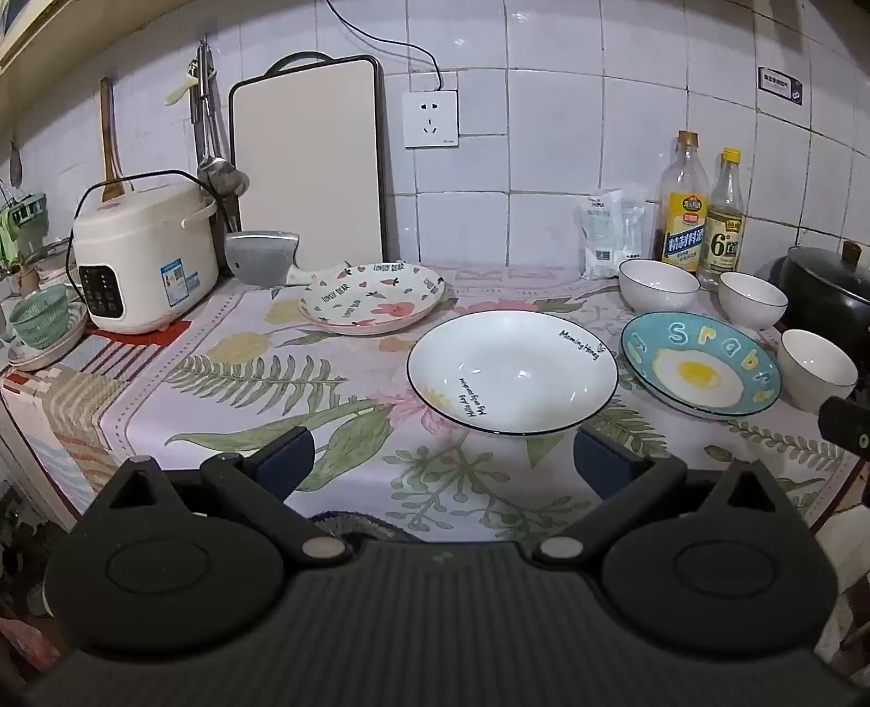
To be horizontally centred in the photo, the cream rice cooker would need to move right.
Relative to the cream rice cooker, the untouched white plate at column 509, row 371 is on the right in the image.
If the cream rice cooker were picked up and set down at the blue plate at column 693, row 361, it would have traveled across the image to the right.
